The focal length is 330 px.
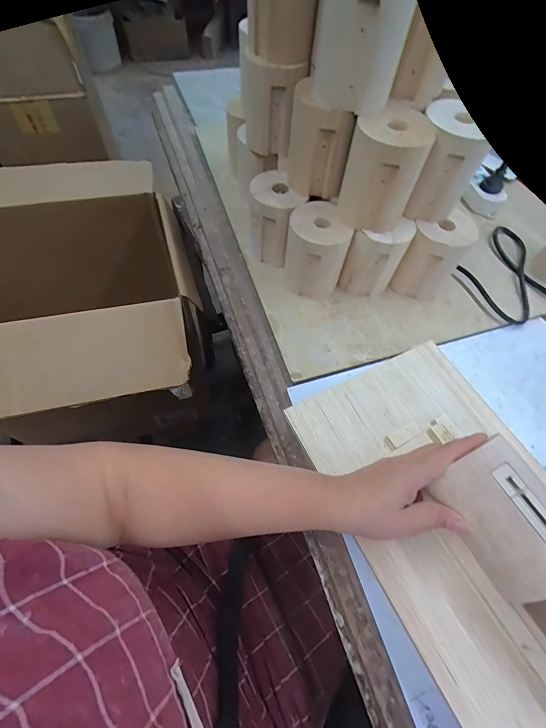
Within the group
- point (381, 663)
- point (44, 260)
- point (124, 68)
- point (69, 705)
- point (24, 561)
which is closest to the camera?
point (69, 705)

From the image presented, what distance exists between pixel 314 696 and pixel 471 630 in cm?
19.8

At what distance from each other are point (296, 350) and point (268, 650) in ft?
1.094

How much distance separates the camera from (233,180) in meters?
0.558

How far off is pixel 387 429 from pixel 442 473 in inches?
3.68

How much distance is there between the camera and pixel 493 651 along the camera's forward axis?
266mm

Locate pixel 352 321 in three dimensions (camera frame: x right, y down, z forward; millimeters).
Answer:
(109, -58, 455)

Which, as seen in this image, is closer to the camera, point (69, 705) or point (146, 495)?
point (69, 705)

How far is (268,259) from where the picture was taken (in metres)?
0.484

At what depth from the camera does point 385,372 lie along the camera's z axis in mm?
388

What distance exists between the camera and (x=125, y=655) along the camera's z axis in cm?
16.2

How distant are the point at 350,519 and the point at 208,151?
2.112ft

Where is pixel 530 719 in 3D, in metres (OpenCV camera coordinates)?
(0.193, 0.266, 0.248)

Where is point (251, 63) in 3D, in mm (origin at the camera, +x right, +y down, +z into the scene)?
(-25, -360, 397)

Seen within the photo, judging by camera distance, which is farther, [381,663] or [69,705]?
[381,663]

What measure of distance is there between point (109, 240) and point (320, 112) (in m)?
0.528

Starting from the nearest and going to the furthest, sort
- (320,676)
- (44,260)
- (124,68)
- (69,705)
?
(69,705) → (320,676) → (44,260) → (124,68)

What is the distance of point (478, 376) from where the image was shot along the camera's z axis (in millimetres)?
429

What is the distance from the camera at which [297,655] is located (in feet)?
1.194

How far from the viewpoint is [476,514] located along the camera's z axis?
0.837 feet

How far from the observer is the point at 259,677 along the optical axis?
1.104 feet

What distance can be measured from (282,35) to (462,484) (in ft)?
1.606

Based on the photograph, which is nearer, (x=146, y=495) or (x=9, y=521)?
(x=9, y=521)
